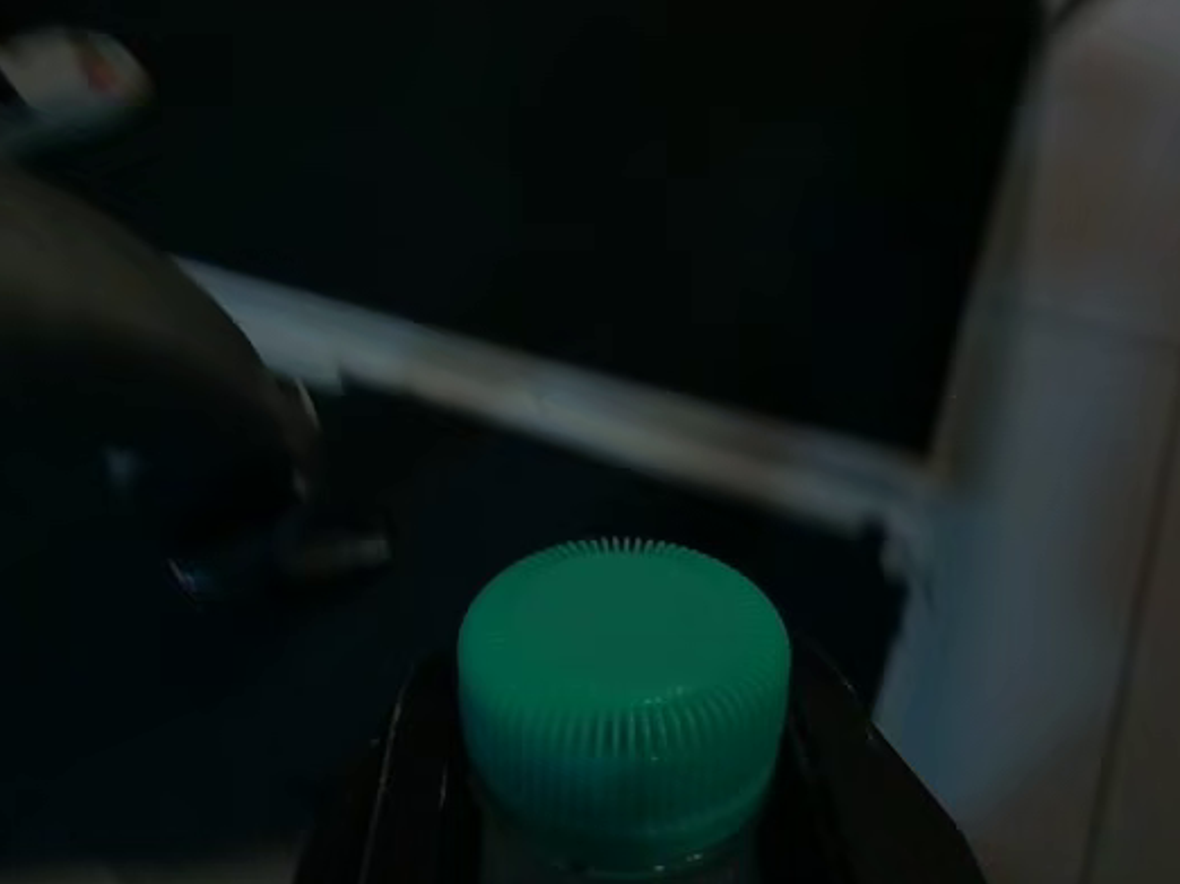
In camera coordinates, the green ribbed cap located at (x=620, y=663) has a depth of 0.071 meters.
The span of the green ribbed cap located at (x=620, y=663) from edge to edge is 0.026 meters.
